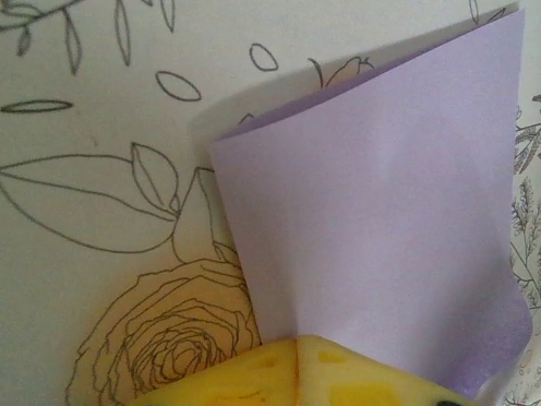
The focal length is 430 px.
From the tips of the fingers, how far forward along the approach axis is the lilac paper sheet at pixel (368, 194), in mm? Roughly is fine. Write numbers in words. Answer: fifteen millimetres
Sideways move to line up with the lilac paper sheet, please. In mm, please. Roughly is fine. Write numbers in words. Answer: right by fifteen millimetres
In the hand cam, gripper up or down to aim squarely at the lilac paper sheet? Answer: up
